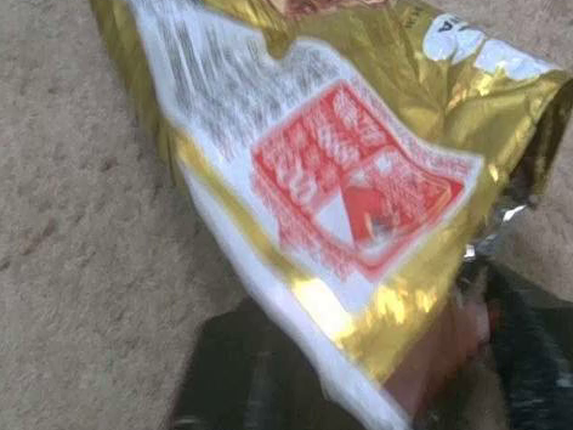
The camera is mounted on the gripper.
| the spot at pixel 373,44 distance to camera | 13 cm. |
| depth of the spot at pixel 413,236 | 11 cm. |
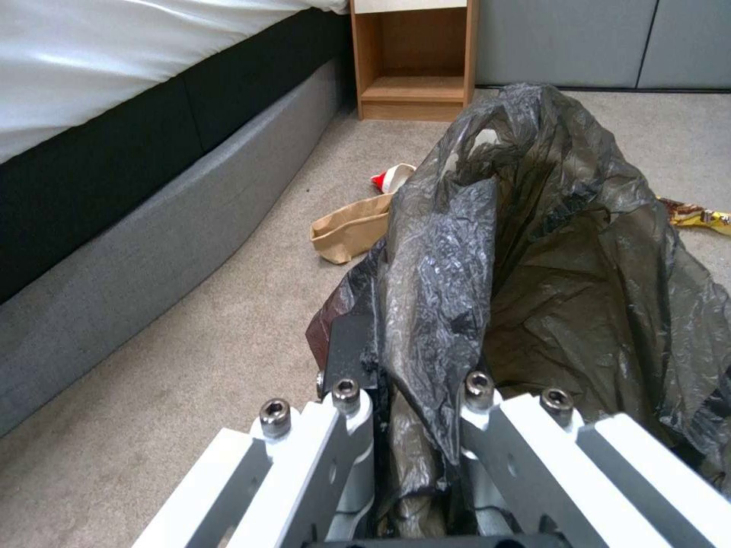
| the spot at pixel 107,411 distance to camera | 58 cm. |
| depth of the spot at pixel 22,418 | 58 cm. |
